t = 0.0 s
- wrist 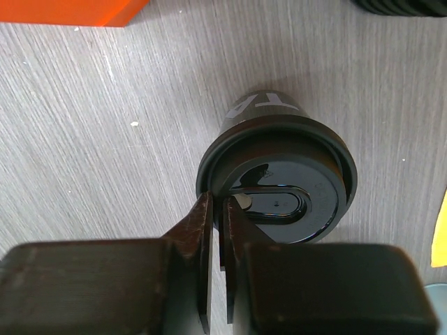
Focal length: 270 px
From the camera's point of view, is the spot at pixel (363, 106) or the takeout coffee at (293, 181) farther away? Ranking the takeout coffee at (293, 181) and the spot at pixel (363, 106) by depth, the farther comes out as the spot at pixel (363, 106).
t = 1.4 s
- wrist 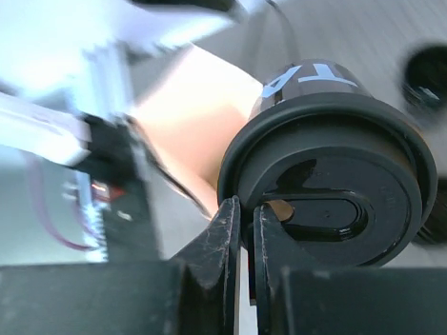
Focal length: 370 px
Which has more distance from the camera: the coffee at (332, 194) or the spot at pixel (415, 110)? Of the spot at pixel (415, 110) and the coffee at (332, 194), the one farther from the camera is the spot at pixel (415, 110).
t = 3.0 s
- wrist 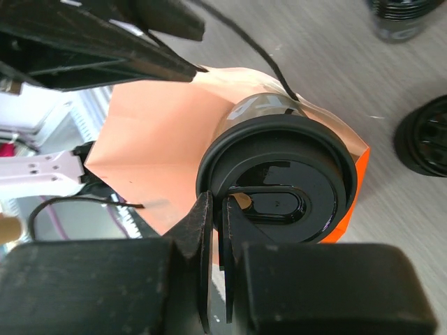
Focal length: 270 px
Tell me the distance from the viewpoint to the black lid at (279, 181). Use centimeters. From the look of it, the black lid at (279, 181) is 13.6 centimetres from the camera.
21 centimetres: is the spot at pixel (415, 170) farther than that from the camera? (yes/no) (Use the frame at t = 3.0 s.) Yes
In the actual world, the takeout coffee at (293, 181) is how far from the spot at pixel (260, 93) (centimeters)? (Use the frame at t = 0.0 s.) The Euclidean distance from the takeout coffee at (293, 181) to the spot at pixel (260, 93) measures 10.0 centimetres.
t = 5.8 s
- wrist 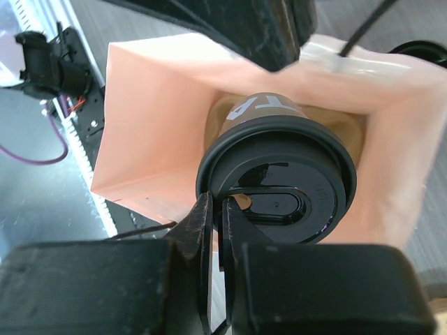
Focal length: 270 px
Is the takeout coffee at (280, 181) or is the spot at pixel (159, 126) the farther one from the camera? Out of the takeout coffee at (280, 181) and the spot at pixel (159, 126), the one further from the camera is the spot at pixel (159, 126).
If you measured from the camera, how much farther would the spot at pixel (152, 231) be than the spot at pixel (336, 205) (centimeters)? From the camera, the spot at pixel (152, 231) is more distant than the spot at pixel (336, 205) by 36.6 centimetres.
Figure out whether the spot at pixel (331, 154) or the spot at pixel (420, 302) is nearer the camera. Between the spot at pixel (420, 302) and the spot at pixel (331, 154), the one more in the foreground is the spot at pixel (420, 302).
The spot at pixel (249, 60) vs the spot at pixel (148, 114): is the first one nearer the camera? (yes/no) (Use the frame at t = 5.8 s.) Yes
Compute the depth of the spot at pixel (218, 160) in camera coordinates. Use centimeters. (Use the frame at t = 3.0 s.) The spot at pixel (218, 160) is at a depth of 14.3 centimetres.
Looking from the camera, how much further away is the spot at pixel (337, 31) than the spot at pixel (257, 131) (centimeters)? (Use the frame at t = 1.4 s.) The spot at pixel (337, 31) is farther from the camera than the spot at pixel (257, 131) by 52.8 centimetres.
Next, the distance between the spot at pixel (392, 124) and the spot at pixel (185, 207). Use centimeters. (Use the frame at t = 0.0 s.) In the real scene, the spot at pixel (392, 124) and the spot at pixel (185, 207) are separated by 21.4 centimetres, point to point.
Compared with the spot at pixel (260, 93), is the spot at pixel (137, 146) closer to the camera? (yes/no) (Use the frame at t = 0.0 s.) No
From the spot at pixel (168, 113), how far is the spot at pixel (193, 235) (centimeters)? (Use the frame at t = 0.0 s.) In the real scene, the spot at pixel (168, 113) and the spot at pixel (193, 235) are separated by 16.8 centimetres, point to point.
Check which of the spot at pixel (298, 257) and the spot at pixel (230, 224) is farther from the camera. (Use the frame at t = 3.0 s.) As for the spot at pixel (298, 257) and the spot at pixel (230, 224), the farther away is the spot at pixel (230, 224).
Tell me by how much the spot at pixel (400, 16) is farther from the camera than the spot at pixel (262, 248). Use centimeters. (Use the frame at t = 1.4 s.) The distance from the camera to the spot at pixel (400, 16) exceeds that to the spot at pixel (262, 248) by 54.2 centimetres.
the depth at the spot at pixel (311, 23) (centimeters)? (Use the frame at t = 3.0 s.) The spot at pixel (311, 23) appears at a camera distance of 42.4 centimetres.
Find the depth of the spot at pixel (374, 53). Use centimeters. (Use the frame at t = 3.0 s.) The range from the camera to the spot at pixel (374, 53) is 38.5 centimetres.
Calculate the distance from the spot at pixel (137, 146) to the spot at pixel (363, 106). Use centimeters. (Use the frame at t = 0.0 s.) The spot at pixel (137, 146) and the spot at pixel (363, 106) sit about 20.7 centimetres from each other.
